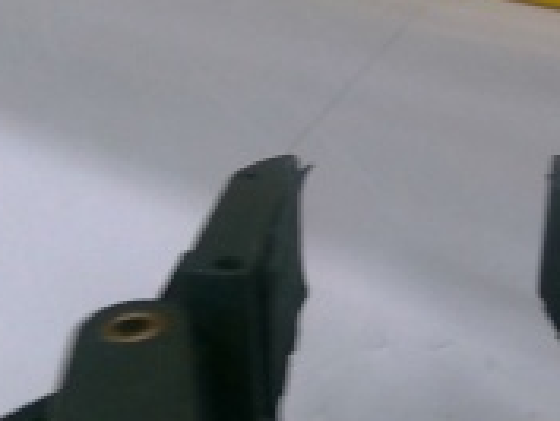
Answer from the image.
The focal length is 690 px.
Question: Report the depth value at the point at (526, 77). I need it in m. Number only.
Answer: 0.21

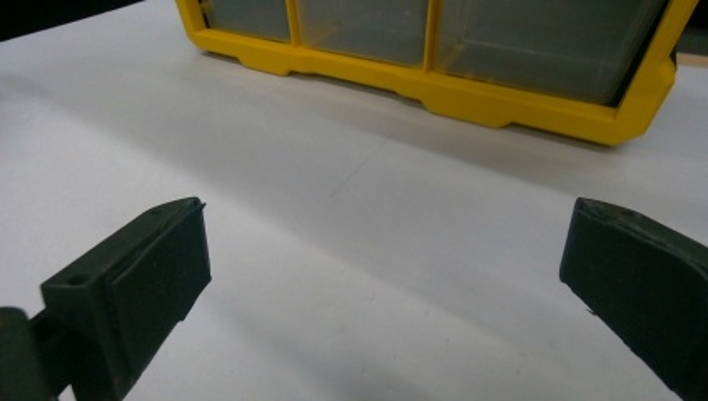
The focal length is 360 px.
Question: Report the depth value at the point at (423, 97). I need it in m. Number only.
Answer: 0.26

